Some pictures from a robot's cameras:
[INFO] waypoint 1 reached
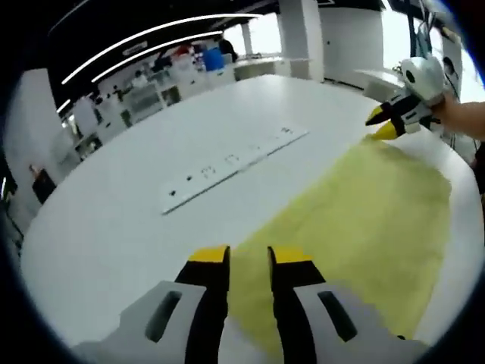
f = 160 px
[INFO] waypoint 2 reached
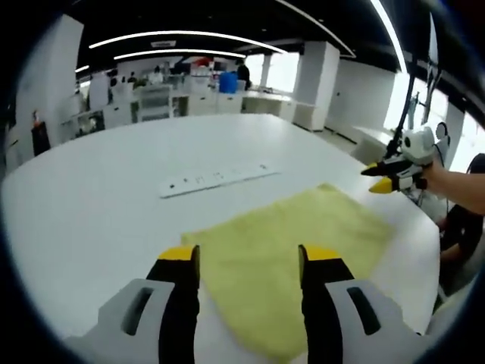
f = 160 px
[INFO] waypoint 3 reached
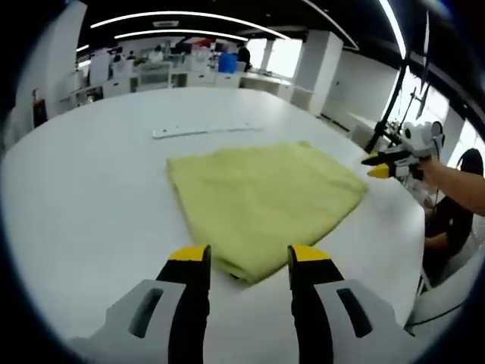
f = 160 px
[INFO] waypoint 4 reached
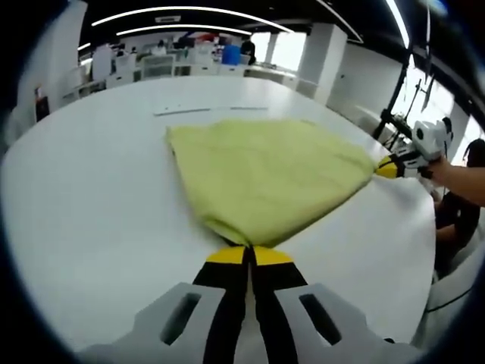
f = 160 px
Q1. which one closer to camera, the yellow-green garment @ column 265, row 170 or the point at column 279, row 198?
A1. the point at column 279, row 198

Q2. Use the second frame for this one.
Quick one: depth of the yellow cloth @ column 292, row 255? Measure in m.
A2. 0.208m

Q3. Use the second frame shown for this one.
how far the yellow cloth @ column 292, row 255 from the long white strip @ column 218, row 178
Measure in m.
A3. 0.219m

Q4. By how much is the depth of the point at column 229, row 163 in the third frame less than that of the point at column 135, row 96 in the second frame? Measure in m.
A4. 1.163m

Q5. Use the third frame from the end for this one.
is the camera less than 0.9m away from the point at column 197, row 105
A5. no

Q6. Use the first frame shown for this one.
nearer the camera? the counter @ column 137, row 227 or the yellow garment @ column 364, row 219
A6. the yellow garment

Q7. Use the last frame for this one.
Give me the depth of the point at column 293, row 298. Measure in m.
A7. 0.053m

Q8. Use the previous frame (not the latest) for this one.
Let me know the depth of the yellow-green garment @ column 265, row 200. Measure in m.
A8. 0.228m

